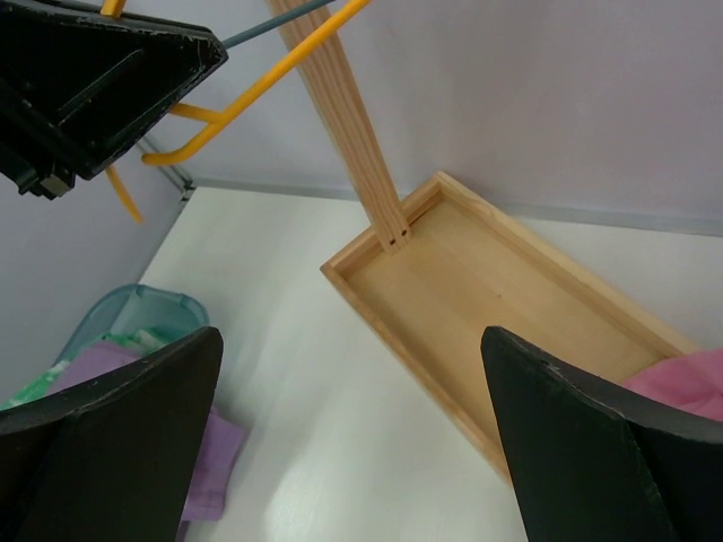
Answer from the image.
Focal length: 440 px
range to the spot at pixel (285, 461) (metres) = 0.572
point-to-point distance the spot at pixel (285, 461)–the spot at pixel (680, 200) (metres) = 0.609
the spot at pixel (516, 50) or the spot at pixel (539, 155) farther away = spot at pixel (539, 155)
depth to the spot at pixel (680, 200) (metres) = 0.560
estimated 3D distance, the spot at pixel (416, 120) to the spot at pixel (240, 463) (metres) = 0.520
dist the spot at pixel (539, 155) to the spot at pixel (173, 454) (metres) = 0.582
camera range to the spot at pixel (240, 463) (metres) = 0.589
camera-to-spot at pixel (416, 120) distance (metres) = 0.601
